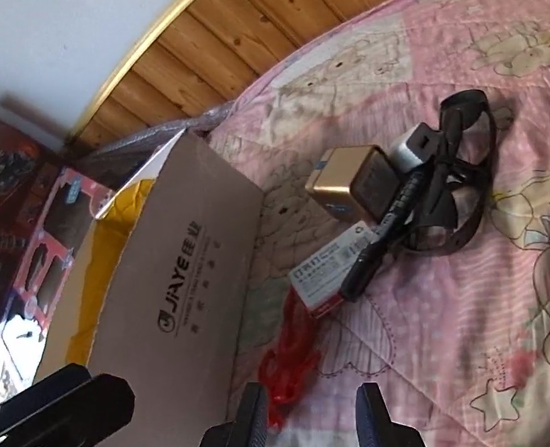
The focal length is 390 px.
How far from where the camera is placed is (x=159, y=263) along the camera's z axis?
0.987ft

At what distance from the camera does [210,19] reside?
61.0 cm

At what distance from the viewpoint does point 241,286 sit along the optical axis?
1.187ft

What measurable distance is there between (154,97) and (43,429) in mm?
767

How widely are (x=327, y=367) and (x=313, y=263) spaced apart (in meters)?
0.075

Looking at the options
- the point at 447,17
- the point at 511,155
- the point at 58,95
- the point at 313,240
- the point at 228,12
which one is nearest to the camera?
the point at 511,155

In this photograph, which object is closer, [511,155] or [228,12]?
[511,155]

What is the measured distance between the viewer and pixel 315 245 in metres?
0.329

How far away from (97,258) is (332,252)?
36.2cm

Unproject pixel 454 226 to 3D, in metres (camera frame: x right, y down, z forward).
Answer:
(0.108, -0.001, 0.217)

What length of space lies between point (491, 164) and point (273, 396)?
0.742 ft

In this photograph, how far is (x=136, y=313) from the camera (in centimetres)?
26.6

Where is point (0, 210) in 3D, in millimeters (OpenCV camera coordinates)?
(-689, -67, 799)

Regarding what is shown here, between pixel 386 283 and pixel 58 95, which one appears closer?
pixel 386 283

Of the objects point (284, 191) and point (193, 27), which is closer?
point (284, 191)

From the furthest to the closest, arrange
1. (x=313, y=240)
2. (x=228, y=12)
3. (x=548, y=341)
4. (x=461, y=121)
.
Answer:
1. (x=228, y=12)
2. (x=313, y=240)
3. (x=461, y=121)
4. (x=548, y=341)

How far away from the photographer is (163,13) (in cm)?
61.1

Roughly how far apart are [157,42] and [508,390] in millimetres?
740

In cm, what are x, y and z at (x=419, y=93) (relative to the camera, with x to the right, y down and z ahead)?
(13.8, -13.3, 35.2)

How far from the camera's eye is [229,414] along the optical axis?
285mm

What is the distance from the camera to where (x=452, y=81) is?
0.330 metres

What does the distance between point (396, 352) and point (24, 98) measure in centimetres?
99.1

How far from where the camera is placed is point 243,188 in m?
0.421
